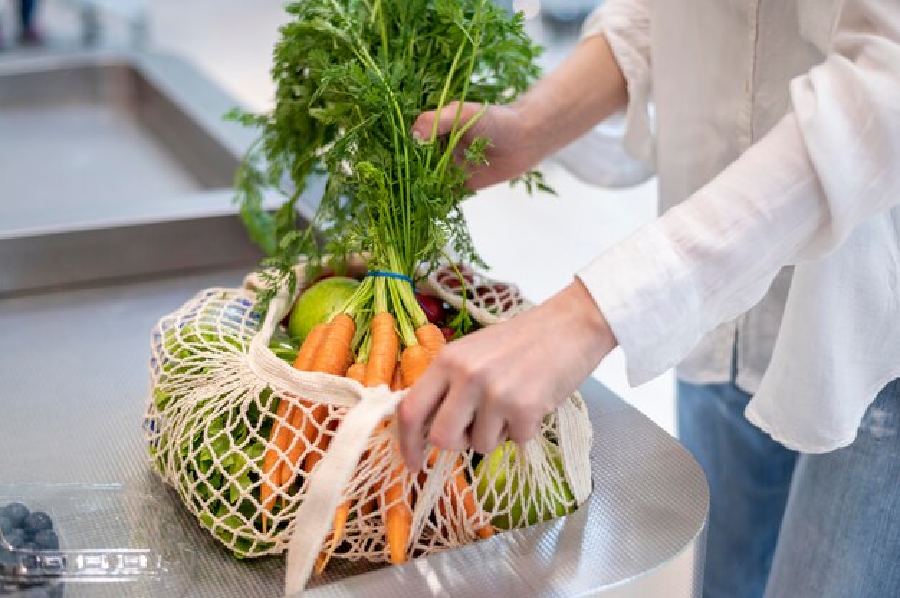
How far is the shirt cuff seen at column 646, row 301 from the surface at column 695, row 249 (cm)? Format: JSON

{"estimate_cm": 4.3}

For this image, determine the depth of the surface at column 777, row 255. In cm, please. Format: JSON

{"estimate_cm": 105.5}

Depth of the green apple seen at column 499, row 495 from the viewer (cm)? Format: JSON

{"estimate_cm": 109.9}

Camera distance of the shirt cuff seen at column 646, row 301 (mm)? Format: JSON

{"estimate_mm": 1030}

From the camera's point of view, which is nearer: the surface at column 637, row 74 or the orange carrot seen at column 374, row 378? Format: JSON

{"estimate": "orange carrot seen at column 374, row 378"}

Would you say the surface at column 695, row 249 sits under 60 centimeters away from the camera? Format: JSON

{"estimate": false}

